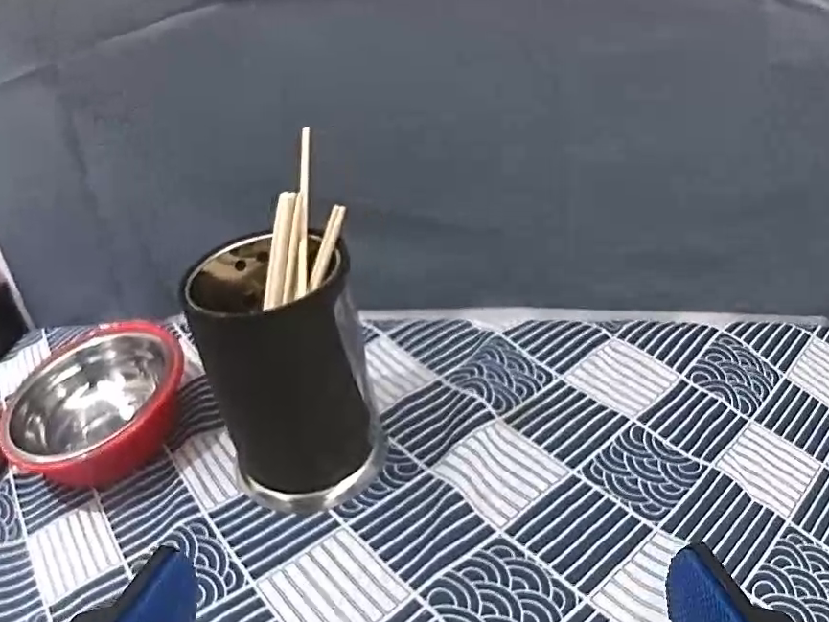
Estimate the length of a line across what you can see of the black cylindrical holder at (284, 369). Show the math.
True size ≈ 19.7 cm
Edge pixels: (256, 235), (310, 512)
Apparent size = √((310 - 256)² + (512 - 235)²) = 282 px
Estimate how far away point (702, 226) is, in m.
0.466
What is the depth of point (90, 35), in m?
0.391
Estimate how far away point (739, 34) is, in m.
0.347
